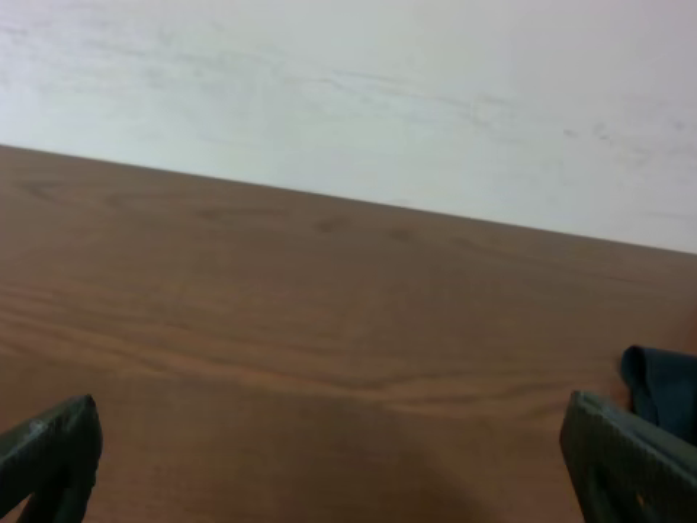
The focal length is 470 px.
Who's farther from the camera here, point [530, 326] or the white wall at pixel [331, 102]?
The white wall at pixel [331, 102].
Report the depth value at point [47, 67]. (in mm)
540 mm.
Along the viewing direction, how far away is point [272, 159]? (in mm)
597 mm.
Which object lies further away from the lens, point [80, 475] or point [60, 260]?
Point [60, 260].
Using depth, how far is the white wall at pixel [331, 102] from point [47, 67]? (in mm)
342 mm.
What is the distance between the camera and point [552, 71]? (in mm)
545 mm.
what depth is point [95, 318] at
(in mm)
347 mm.
Measure point [60, 260] to point [530, 326], straight line. (in mm)
428 mm.
